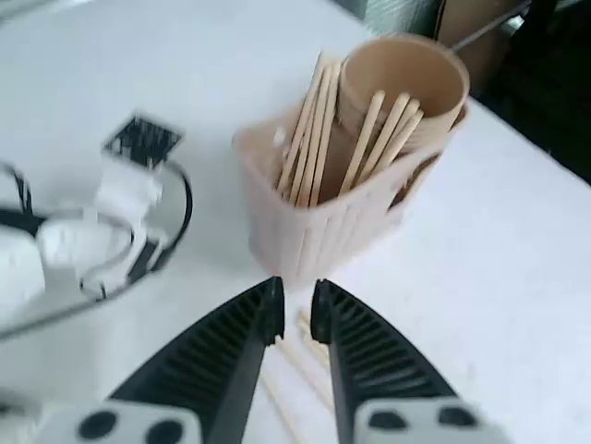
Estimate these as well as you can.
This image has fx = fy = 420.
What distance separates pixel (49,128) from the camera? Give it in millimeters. 454 millimeters.
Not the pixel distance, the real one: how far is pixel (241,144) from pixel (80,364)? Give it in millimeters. 228 millimeters.
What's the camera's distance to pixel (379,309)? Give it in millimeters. 366 millimeters.
